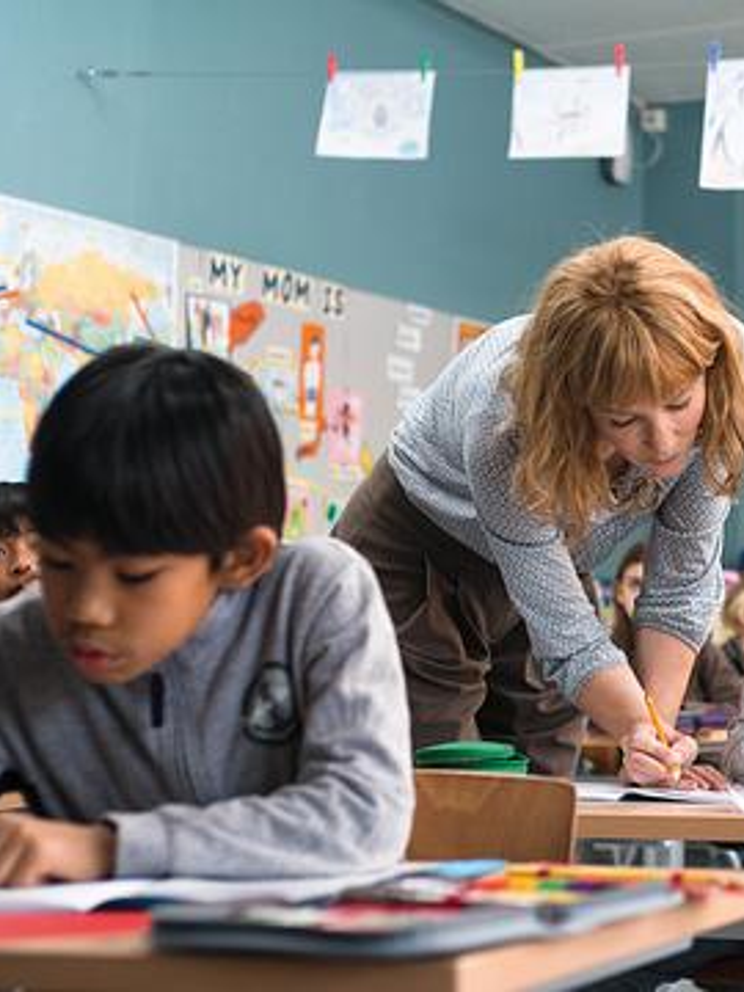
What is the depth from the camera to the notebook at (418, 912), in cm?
97.1
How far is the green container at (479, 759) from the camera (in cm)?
197.3
